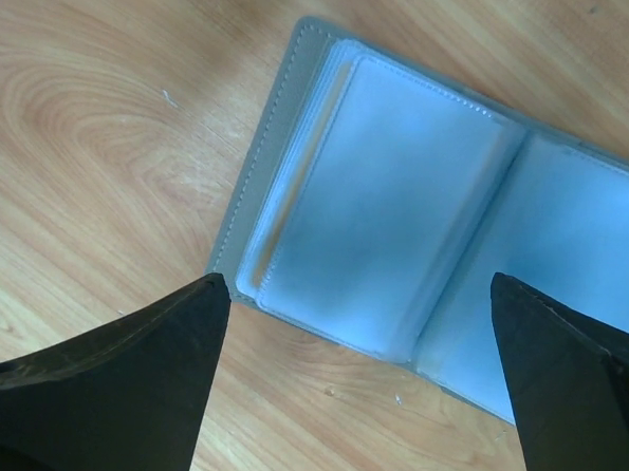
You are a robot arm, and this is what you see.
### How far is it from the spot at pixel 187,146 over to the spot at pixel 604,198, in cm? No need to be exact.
14cm.

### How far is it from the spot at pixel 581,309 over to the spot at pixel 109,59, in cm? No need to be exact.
18cm.

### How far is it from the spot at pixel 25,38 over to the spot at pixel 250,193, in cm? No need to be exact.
9cm.

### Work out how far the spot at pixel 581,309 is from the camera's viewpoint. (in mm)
142mm.

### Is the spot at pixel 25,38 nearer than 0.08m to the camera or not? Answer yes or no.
No.

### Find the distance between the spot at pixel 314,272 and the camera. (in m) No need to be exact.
0.16m.

